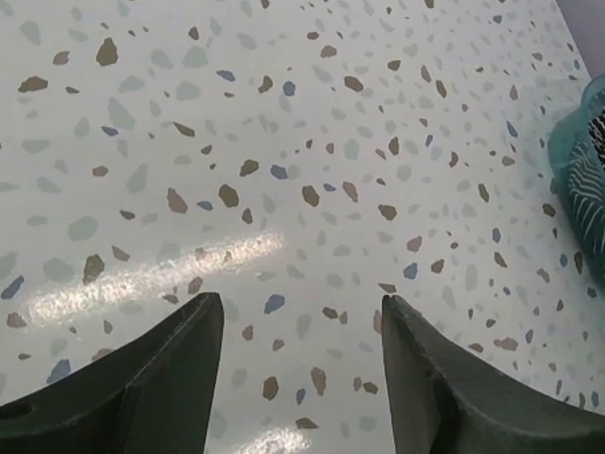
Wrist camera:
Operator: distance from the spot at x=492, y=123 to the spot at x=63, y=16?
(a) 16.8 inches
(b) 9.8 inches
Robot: a
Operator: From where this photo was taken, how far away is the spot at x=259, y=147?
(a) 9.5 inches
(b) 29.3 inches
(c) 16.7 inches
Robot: c
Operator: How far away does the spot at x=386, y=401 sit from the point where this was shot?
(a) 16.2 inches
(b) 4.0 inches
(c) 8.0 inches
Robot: a
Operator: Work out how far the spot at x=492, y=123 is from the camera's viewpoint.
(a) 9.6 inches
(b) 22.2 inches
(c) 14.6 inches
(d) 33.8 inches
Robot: b
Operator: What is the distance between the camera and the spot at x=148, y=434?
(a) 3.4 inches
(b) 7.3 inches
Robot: a
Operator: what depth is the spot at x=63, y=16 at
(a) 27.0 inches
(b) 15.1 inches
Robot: b
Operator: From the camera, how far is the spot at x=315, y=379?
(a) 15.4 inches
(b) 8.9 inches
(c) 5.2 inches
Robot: a
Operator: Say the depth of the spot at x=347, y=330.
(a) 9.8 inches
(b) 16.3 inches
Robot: b
